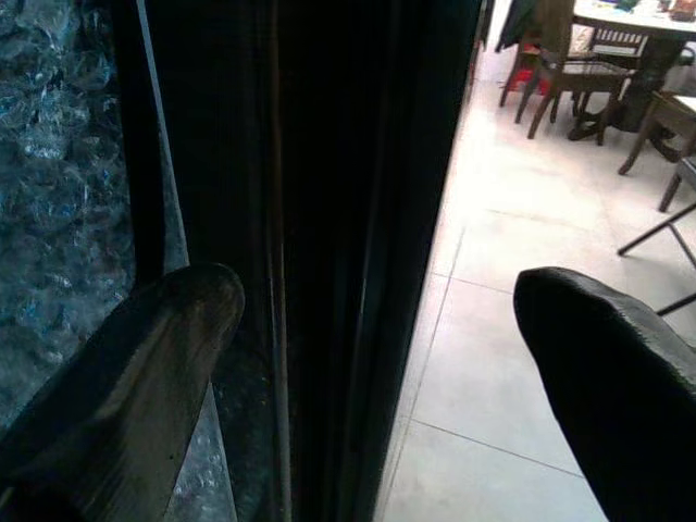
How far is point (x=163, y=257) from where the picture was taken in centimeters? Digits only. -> 11.6
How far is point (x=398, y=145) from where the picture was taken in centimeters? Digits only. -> 12.9
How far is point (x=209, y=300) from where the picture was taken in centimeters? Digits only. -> 8.3
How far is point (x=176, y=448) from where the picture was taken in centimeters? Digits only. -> 7.3
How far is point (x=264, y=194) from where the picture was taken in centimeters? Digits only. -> 11.1
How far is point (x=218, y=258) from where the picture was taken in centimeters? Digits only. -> 11.6
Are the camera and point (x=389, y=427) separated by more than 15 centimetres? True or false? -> true
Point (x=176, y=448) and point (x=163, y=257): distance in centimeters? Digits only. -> 5.8
